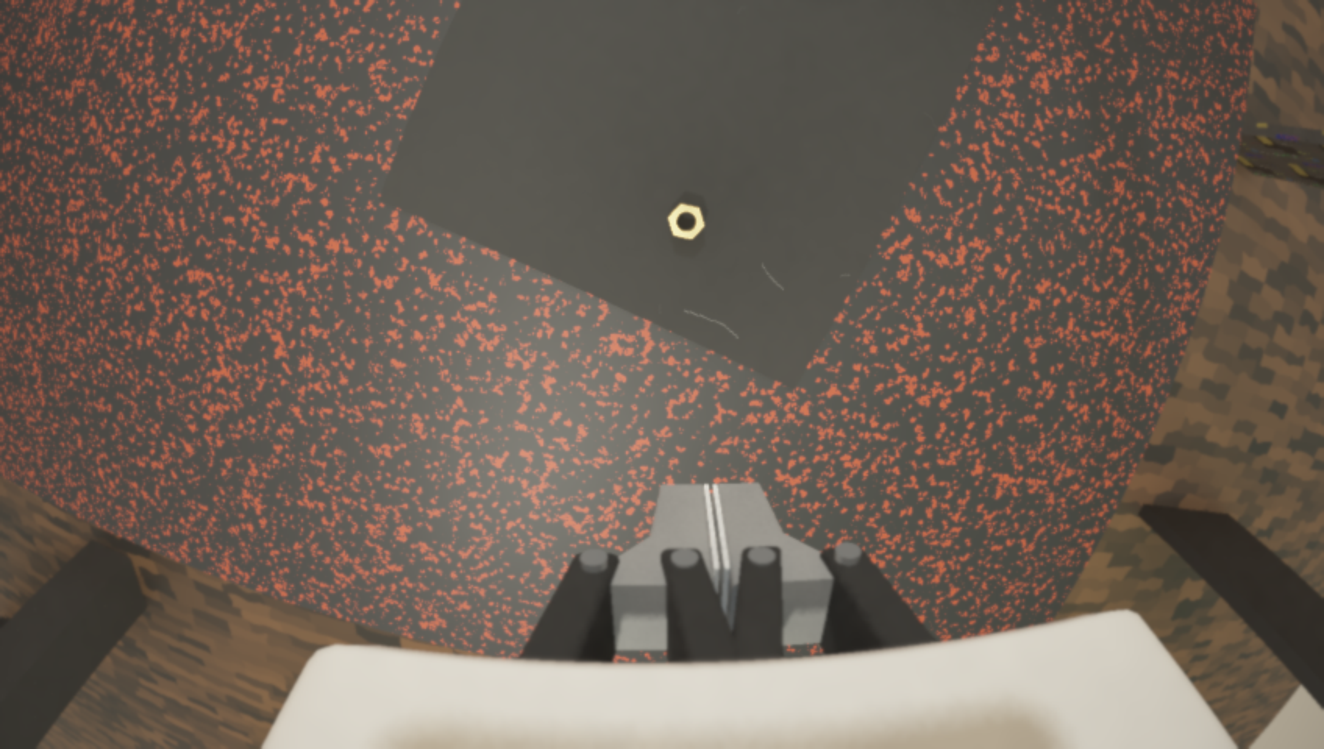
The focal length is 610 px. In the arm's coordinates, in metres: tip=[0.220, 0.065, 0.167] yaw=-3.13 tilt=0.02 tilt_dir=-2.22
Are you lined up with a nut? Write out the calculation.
Nut: at (690, 231)
Where the gripper would land: (674, 291)
Gap right in the image ≈ 0.007 m
Gap up in the image ≈ 0.033 m
Image right, in the arm's axes = (cos(yaw), sin(yaw)) = (cos(-3.13), sin(-3.13)) = (-1.000, -0.012)
Image up, in the arm's axes = (-sin(yaw), cos(yaw)) = (0.012, -1.000)
Move = gap right × image right + gap up × image up = 0.007 × (-1.000, -0.012) + 0.033 × (0.012, -1.000) = (-0.007, -0.033) m
Target = tip + move = (0.220, 0.065) + (-0.007, -0.033) = (0.213, 0.032) m
Length of the move = √((-0.007)² + (-0.033)²) = 0.034 m
Lined up (within 0.02 m)? 0.034 ≥ 0.02, so no
